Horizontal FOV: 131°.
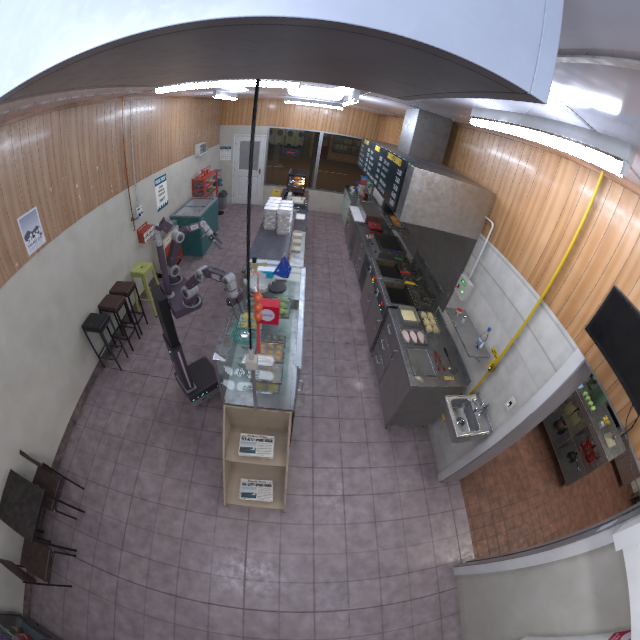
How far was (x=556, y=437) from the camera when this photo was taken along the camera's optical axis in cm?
273.4

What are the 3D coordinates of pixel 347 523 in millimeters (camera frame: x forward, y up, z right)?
(2080, -1860, 251)

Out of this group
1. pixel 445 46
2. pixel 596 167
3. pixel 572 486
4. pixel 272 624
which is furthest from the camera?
pixel 572 486

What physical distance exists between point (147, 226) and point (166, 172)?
1.123m

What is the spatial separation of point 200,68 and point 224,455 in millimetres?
2356

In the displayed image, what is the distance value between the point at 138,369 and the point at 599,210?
456.6 centimetres

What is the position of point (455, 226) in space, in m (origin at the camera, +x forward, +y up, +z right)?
(2.261, 0.857, 1.242)

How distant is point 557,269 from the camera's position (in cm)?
134.2

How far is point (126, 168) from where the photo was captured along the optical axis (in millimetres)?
2653

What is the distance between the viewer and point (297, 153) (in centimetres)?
641.3

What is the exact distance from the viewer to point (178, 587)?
1349 mm

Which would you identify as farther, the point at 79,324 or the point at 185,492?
the point at 79,324

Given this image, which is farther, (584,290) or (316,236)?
(316,236)

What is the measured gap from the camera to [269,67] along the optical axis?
1.145ft

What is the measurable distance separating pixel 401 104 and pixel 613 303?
2.937 metres

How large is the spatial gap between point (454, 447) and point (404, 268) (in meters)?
2.404

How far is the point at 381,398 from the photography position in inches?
118.61

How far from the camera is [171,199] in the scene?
428.4 centimetres

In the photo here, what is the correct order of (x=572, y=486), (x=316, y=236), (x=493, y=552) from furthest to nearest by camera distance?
(x=316, y=236)
(x=572, y=486)
(x=493, y=552)

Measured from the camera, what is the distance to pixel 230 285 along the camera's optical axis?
1624 millimetres

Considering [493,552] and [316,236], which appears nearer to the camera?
[493,552]

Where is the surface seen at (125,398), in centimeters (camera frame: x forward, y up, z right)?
(261.1, -91.0, -225.4)

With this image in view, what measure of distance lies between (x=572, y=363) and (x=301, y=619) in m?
2.765
